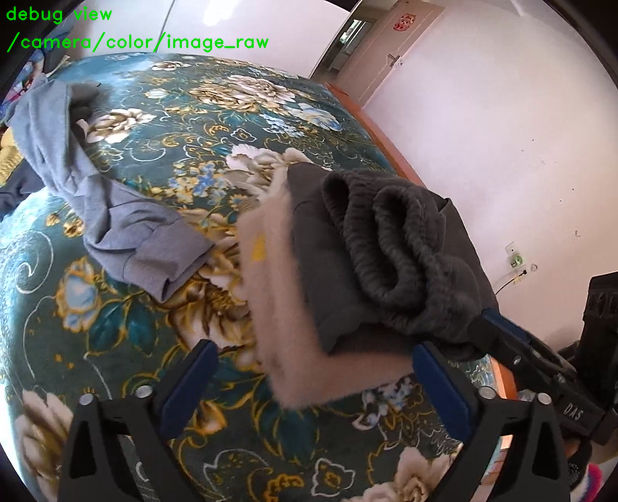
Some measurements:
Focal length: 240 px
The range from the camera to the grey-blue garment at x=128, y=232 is 19.2 centimeters.
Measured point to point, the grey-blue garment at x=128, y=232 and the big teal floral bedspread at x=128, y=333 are 10.4 centimeters apart.
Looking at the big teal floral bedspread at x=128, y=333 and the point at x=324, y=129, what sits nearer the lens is the big teal floral bedspread at x=128, y=333.
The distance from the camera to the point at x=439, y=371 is 8.3 centimeters.
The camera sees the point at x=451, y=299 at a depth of 13.1 centimeters.
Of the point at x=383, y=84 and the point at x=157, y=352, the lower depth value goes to the point at x=157, y=352.
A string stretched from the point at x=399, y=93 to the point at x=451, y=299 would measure 258.4 centimeters.
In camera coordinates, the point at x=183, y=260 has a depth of 23.0 centimeters.
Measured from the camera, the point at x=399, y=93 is 178.4 centimeters away.
